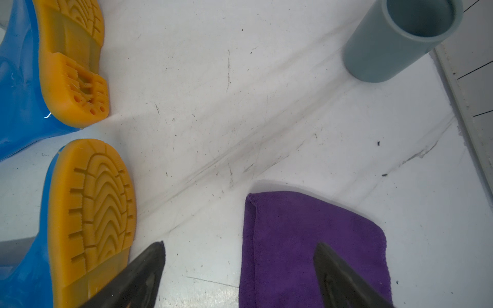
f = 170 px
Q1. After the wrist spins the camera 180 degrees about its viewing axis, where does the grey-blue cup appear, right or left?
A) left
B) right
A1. A)

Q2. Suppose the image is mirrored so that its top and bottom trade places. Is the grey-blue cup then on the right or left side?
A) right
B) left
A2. A)

